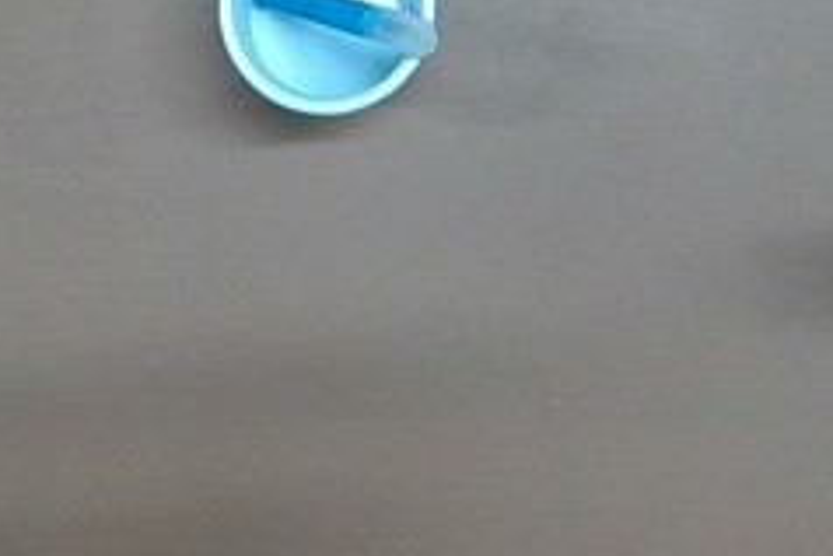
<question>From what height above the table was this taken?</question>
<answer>around 66.9cm</answer>
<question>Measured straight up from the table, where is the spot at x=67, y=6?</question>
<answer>around 0.0cm</answer>
